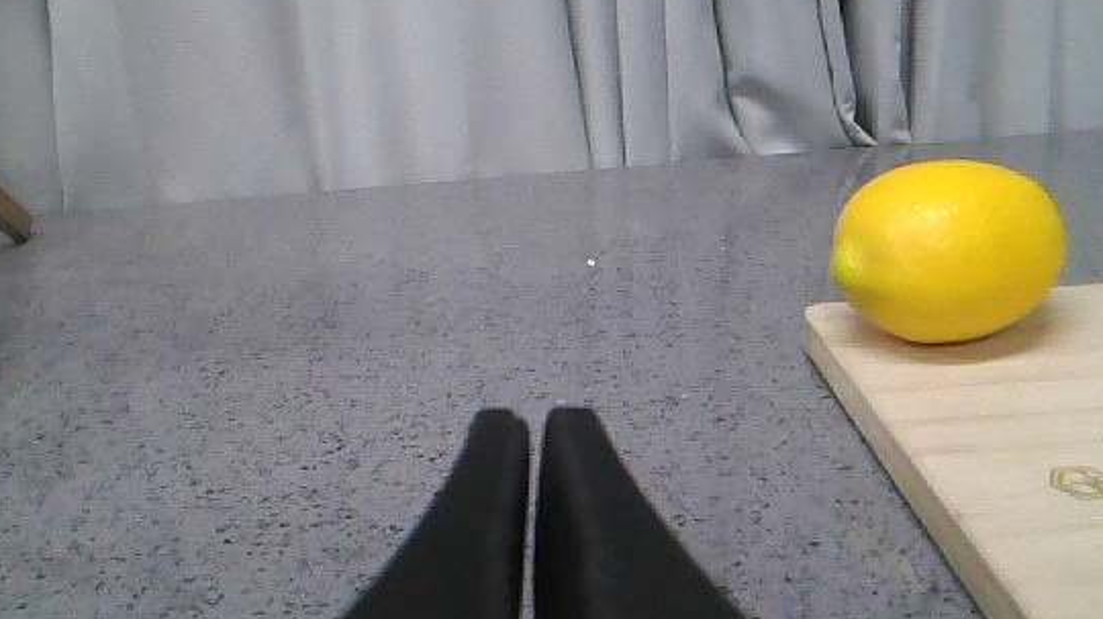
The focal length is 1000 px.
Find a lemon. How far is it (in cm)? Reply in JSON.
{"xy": [950, 246], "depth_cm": 34.0}
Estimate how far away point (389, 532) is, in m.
0.316
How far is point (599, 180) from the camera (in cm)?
70.2
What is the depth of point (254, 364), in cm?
44.8
